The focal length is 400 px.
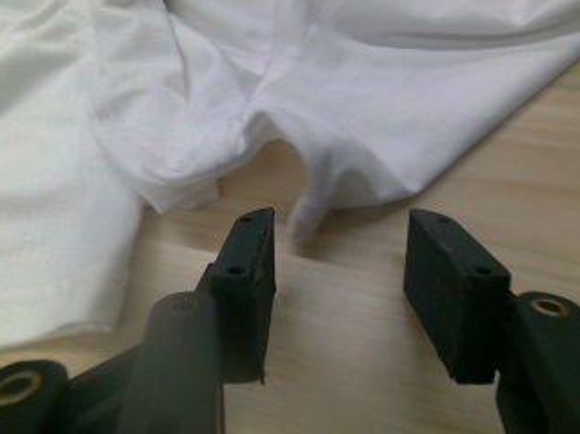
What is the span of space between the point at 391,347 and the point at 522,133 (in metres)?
0.099

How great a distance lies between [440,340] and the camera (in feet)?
0.262

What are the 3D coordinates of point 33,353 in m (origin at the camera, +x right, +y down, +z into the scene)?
(-0.097, 0.052, 0.154)

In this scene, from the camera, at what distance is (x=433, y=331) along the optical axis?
83 mm

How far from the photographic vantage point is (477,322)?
0.070 metres

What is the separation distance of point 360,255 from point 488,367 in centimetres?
7.4

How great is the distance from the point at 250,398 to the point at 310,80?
129mm

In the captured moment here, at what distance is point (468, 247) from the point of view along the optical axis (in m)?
0.078

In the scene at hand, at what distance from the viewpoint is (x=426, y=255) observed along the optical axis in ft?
0.286

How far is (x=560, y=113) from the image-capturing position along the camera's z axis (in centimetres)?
15.3

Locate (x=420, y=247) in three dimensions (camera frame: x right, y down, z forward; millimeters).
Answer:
(30, 7, 91)

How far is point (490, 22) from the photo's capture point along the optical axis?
164mm

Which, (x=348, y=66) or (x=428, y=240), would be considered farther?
(x=348, y=66)

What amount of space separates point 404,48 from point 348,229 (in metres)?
0.090

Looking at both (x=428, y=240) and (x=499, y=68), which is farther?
(x=499, y=68)

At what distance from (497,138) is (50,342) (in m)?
0.190

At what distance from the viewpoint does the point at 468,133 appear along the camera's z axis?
0.149 m

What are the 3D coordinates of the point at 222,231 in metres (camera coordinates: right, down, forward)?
(-0.027, 0.006, 0.161)

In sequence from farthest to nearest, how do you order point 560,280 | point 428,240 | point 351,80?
point 351,80 → point 560,280 → point 428,240

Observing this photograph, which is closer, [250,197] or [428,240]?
[428,240]

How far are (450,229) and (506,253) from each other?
0.195 feet

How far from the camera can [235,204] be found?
0.167 meters

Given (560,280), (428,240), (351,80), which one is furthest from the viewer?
(351,80)
